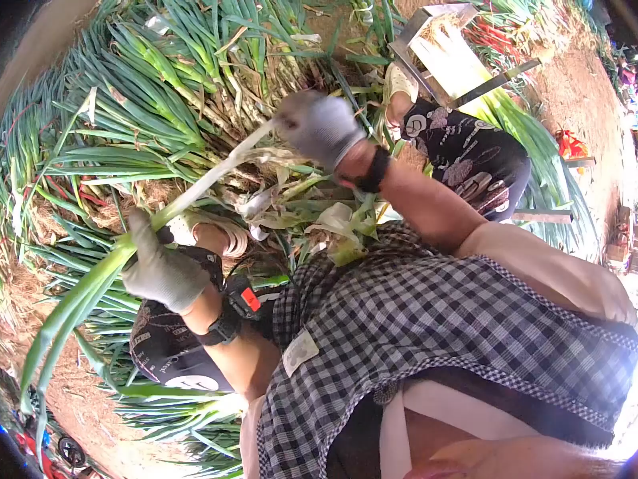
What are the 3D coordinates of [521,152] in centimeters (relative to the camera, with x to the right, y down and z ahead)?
(38.1, -16.6, 32.1)

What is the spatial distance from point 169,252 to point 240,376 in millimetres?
191

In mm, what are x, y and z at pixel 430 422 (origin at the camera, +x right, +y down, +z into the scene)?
(80, 134, 127)

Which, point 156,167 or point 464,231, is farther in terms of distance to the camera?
point 156,167

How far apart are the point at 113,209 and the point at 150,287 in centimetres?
59.5

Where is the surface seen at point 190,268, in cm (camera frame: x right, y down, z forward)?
(-14.8, 3.3, 25.3)

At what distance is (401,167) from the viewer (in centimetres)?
29.3

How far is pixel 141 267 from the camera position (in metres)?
0.210

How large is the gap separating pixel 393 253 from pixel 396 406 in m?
0.275

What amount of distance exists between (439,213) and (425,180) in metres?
0.047

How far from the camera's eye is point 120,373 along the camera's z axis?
58.6cm

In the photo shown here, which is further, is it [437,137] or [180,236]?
[180,236]

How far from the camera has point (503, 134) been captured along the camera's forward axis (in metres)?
0.334

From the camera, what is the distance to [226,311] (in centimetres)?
28.2

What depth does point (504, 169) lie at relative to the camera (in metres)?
0.340

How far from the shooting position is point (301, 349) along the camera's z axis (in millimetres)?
233

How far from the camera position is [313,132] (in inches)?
10.61

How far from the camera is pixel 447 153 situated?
1.584ft

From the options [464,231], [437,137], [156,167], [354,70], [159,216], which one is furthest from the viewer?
[354,70]

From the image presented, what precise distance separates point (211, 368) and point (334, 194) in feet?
1.500

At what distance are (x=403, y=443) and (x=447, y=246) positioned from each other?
0.280 m

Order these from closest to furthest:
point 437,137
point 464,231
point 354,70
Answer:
point 464,231 → point 437,137 → point 354,70
